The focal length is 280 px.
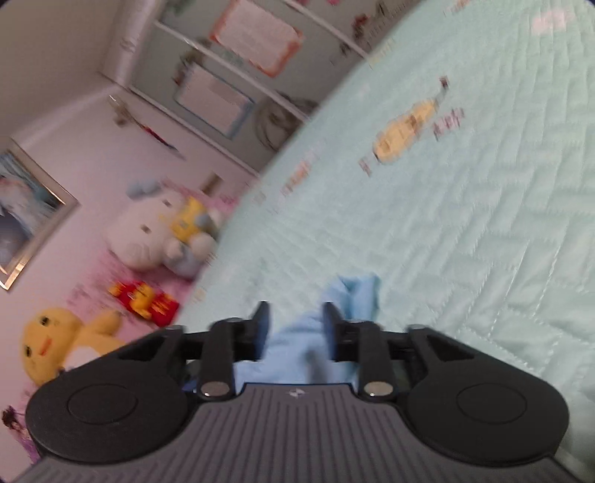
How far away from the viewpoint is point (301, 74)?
5.376 ft

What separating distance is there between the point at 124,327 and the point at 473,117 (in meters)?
1.303

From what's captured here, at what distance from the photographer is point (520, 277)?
3.21 inches

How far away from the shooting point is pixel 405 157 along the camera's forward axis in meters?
0.219

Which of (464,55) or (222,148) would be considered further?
(222,148)

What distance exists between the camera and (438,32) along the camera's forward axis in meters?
0.318

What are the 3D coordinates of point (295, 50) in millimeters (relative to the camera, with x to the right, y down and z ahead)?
(-33, -1283, 1523)

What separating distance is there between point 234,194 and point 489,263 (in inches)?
82.20

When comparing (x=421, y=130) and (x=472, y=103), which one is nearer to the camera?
(x=472, y=103)

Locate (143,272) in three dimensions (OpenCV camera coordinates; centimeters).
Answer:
(-74.2, 13.6, 116.9)

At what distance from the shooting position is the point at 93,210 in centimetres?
131.1

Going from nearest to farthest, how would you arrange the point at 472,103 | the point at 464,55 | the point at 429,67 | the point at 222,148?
the point at 472,103
the point at 464,55
the point at 429,67
the point at 222,148

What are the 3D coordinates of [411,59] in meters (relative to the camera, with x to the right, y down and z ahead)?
(0.183, -0.305, 0.359)

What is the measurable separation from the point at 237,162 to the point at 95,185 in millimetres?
1187

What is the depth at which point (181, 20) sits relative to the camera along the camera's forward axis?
141.2 centimetres

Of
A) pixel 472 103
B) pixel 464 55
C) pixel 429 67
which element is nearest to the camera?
pixel 472 103

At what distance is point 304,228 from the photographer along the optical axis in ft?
1.101

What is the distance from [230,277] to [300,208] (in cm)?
23.5

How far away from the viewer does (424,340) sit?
0.233 ft

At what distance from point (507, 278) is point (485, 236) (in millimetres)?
27

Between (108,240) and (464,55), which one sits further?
(108,240)

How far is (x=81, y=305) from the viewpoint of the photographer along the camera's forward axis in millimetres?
955

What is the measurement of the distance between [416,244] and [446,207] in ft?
0.091
